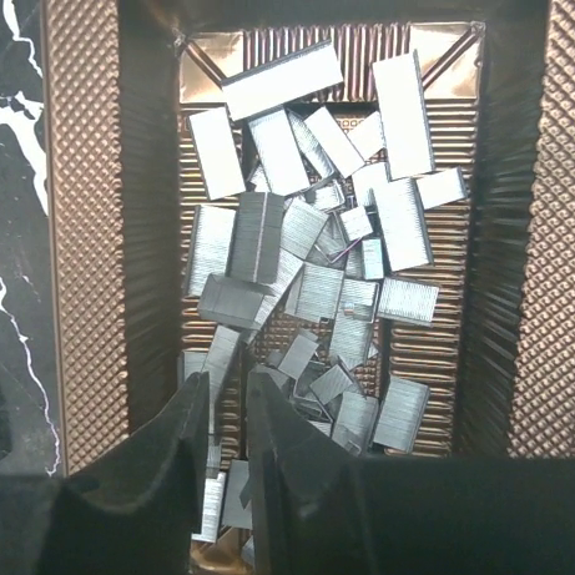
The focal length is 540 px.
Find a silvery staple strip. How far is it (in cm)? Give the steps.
Pixel: (210, 125)
Opposite edges: (205, 110), (227, 194)
Span in the image = sqrt((227 - 205)^2 + (194 - 110)^2) = 87 px
Actual span ≈ 2.7 cm
Distance = focal length * actual span / span in the image = 540 * 2.7 / 87 = 16.8 cm
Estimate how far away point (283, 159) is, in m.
0.165
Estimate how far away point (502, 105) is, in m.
0.140
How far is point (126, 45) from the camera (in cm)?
13.4
